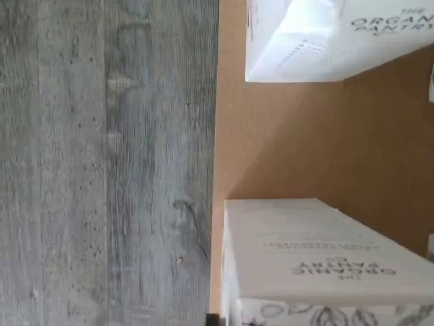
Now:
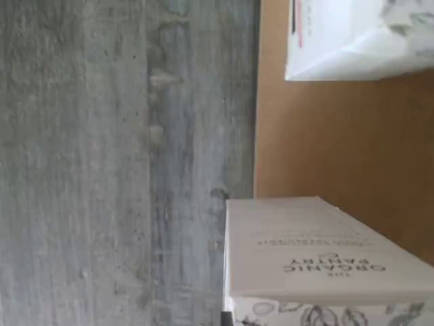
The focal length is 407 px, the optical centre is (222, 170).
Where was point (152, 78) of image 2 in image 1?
[110, 82]
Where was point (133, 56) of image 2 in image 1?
[91, 59]
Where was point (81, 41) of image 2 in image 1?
[34, 42]
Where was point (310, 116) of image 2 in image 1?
[272, 120]
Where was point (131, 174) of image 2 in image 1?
[87, 184]
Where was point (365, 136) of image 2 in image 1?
[331, 141]
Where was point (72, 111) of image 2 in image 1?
[23, 116]
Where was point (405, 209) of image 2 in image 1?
[375, 220]
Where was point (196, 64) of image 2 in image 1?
[158, 68]
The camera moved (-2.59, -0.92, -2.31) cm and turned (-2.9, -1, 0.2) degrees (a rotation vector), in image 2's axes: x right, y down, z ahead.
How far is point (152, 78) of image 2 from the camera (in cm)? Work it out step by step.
In image 1: (110, 82)
Lens distortion: small
Corrected for the turn = (110, 82) rotated by (2.9, 1, -0.2) degrees = (116, 61)
Disparity in x = 116 − 152 = -36 px
Pixels from centre = 116 − 222 = -106 px
Depth = (focal length × move right − pixels from centre × move ahead) ÷ disparity = (407 × (-2.59) − (-106) × (-2.31)) ÷ (-36) = (-1054.13 − 244.86) ÷ (-36) = -1298.99 ÷ (-36) = 36.1 cm
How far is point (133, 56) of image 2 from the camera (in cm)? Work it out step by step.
In image 1: (91, 59)
Lens distortion: small
Corrected for the turn = (91, 59) rotated by (2.9, 1, -0.2) degrees = (96, 38)
Disparity in x = 96 − 133 = -37 px
Pixels from centre = 96 − 222 = -126 px
Depth = (focal length × move right − pixels from centre × move ahead) ÷ disparity = (407 × (-2.59) − (-126) × (-2.31)) ÷ (-37) = (-1054.13 − 291.06) ÷ (-37) = -1345.19 ÷ (-37) = 36.4 cm
